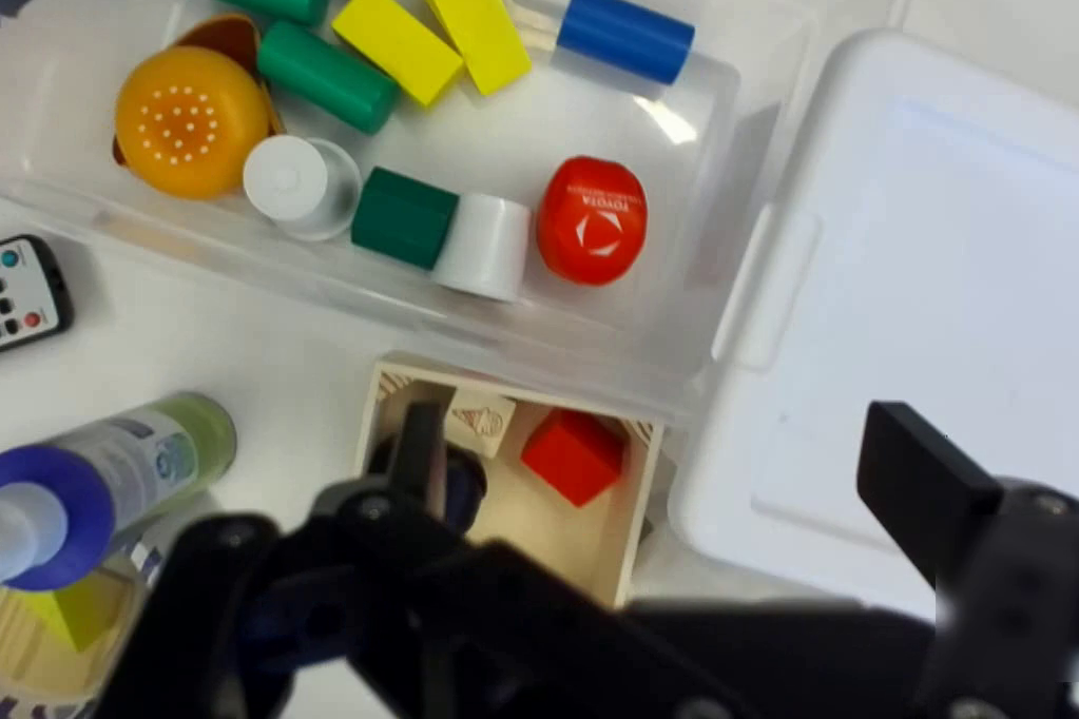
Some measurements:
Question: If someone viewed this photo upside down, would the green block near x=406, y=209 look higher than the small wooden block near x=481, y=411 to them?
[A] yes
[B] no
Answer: [B] no

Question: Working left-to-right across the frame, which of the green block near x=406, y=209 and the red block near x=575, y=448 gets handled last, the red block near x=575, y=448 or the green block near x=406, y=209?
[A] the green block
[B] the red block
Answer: [B] the red block

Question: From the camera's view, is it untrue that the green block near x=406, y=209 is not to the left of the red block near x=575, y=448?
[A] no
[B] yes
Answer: [B] yes

